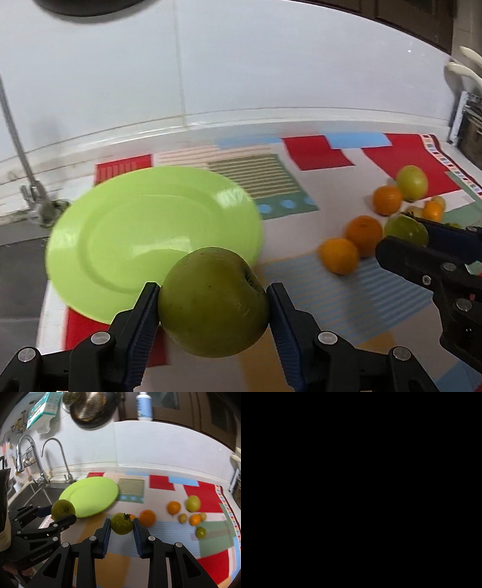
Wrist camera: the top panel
<question>Find the distance between the lime green plate near (131, 230) and the large green apple near (211, 302). Measure in mm. Just the number.</question>
<answer>195</answer>
<question>How far does the camera sit from the lime green plate near (131, 230), in mm? Just the number.</question>
<answer>255</answer>
<question>How far apart are the spot at (228, 48) and the tomato near (406, 230) in real space, point to point, in mm? Just the number.</question>
<answer>328</answer>
